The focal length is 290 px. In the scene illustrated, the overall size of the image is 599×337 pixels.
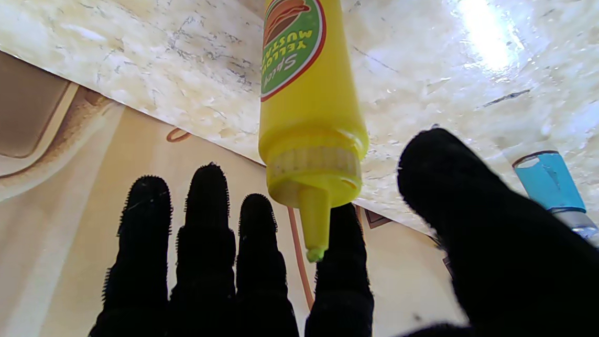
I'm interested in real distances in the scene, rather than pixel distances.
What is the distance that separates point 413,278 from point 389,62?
421mm

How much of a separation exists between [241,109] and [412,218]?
0.404 m

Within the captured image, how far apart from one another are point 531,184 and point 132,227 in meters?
0.403

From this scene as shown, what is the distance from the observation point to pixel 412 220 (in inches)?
21.64

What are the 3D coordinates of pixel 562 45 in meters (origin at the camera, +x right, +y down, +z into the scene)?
(0.189, -0.089, 0.219)

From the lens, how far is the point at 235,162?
0.327 metres

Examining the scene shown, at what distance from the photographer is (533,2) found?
190mm

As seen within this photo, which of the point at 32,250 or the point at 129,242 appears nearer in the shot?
the point at 129,242

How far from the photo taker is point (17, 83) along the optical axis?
0.648 ft

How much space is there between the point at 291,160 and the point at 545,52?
0.766ft

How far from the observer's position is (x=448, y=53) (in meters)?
0.222

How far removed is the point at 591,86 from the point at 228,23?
0.990ft

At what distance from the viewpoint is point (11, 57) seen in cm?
20.3

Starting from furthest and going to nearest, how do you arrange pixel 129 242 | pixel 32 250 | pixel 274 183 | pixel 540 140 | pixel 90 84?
pixel 540 140
pixel 90 84
pixel 32 250
pixel 274 183
pixel 129 242

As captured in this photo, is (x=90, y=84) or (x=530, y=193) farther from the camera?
(x=530, y=193)

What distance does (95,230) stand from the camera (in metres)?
0.185

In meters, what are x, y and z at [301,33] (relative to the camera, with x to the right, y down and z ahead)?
(0.001, -0.063, 0.132)

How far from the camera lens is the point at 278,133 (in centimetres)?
11.3

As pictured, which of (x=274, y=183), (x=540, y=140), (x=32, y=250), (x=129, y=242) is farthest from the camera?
(x=540, y=140)

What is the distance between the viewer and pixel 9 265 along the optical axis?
0.476ft

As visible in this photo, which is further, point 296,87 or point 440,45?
point 440,45

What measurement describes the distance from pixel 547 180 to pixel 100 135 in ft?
1.455

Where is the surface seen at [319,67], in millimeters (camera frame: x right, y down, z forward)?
(8, -43, 122)
